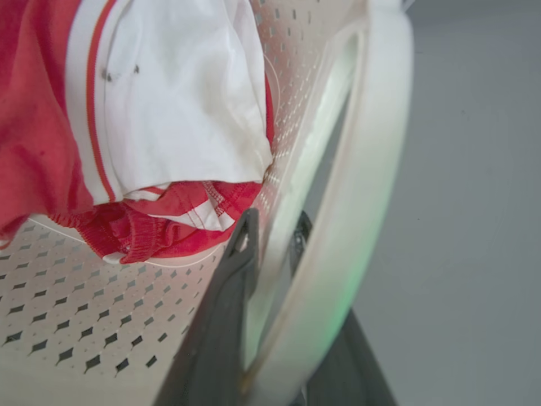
(1) Of pixel (430,110) and pixel (134,307), is the latter farther from the camera? Format: JSON
Solution: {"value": false}
(2) Which would the camera see as farther away: pixel (458,145) or pixel (53,281)? Format: JSON
Solution: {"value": "pixel (458,145)"}
(3) Check whether the distance from the camera to pixel (479,38) exceeds 22 centimetres. Format: JSON
Solution: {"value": true}
